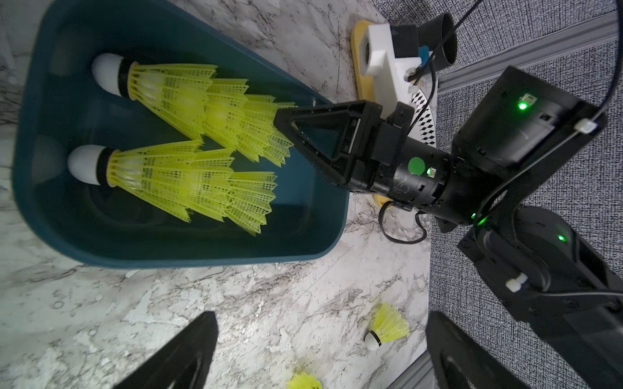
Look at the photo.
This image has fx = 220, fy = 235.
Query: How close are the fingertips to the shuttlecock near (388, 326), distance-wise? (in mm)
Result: around 360 mm
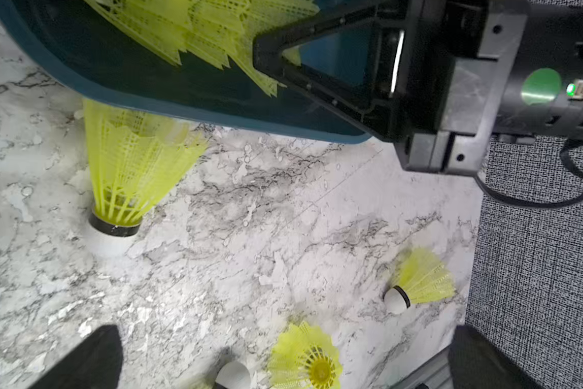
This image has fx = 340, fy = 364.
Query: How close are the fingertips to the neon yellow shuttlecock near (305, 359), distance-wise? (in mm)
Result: around 253 mm
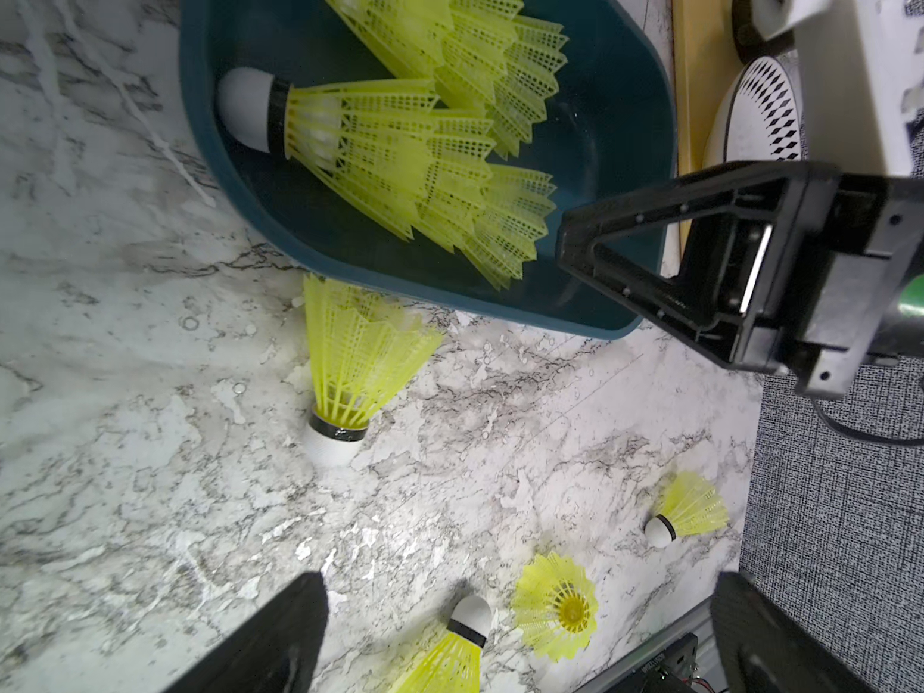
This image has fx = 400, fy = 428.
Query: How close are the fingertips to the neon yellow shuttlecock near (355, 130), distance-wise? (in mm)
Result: around 163 mm
